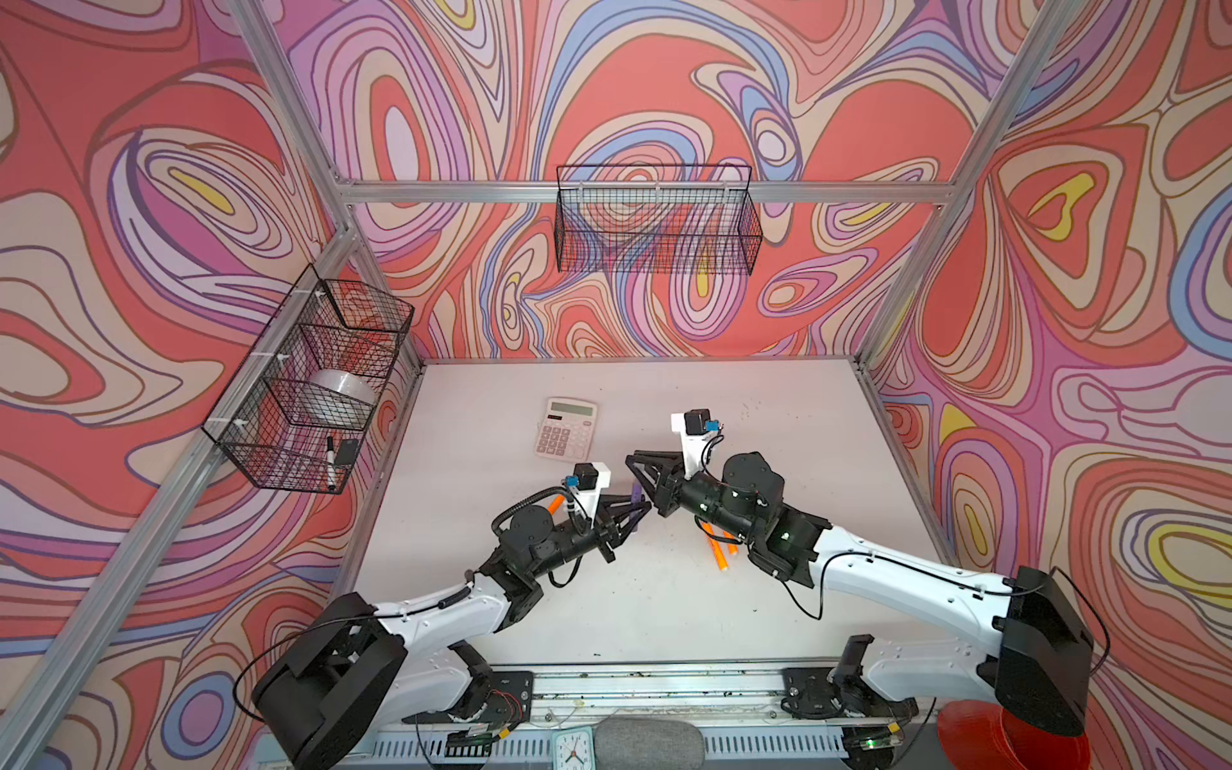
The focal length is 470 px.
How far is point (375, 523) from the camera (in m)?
0.942
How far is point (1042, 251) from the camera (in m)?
0.755
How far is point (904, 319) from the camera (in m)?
1.135
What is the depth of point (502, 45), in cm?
77.2
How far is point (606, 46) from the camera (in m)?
0.780
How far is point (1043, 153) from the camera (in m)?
0.767
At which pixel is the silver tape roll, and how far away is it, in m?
(353, 387), 0.746 m
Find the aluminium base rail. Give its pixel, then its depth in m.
(724, 694), 0.760 m
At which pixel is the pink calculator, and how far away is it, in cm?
(564, 432), 106.3 cm
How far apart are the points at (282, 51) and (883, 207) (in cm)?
112.8
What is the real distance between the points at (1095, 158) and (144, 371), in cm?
128.1
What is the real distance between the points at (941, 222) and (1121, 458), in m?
0.571
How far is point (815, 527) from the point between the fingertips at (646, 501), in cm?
26.3
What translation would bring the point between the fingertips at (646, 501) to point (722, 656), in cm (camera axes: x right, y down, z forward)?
13.1, 27.2, 4.8
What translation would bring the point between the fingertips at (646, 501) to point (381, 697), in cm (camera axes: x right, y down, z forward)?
-26.4, 12.0, -31.0
